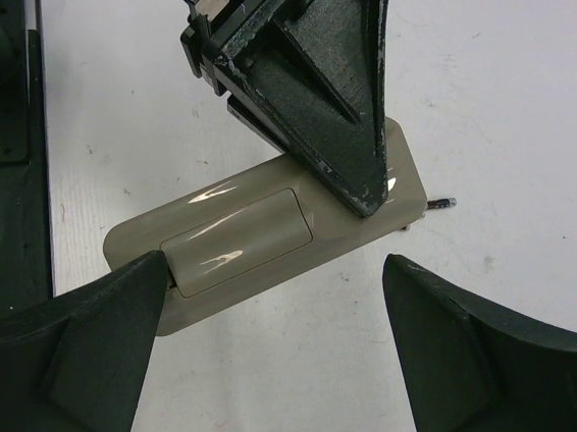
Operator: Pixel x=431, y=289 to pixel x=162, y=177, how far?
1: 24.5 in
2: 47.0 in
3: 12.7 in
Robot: 3
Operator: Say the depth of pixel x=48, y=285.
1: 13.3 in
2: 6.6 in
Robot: 1
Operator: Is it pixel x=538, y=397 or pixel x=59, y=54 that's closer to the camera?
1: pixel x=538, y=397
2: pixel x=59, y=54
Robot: 1
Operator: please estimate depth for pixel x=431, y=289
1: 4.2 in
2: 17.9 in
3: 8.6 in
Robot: 1
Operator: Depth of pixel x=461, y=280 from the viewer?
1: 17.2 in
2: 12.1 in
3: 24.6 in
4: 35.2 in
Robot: 1
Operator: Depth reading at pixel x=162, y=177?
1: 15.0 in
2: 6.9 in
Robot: 1
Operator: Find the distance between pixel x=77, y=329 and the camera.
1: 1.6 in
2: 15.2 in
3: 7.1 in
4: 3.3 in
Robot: 4
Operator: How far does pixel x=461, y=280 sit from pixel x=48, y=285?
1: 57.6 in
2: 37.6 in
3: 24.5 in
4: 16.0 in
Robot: 4
